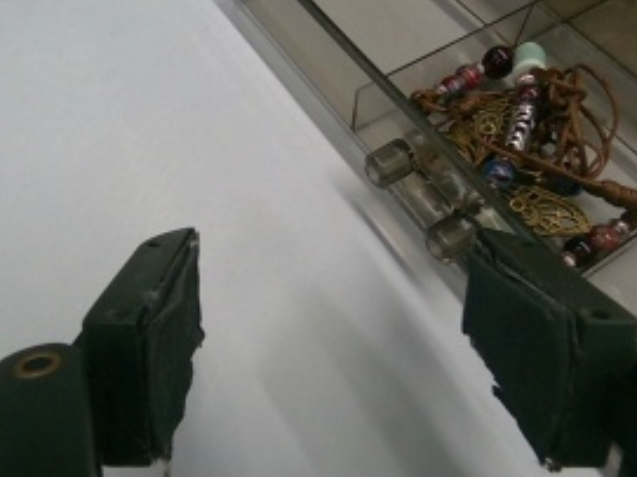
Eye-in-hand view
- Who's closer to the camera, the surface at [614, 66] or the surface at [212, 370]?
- the surface at [212, 370]
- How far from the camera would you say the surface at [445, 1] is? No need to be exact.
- 7 inches
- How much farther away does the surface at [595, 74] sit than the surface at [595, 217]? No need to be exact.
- 1 inch
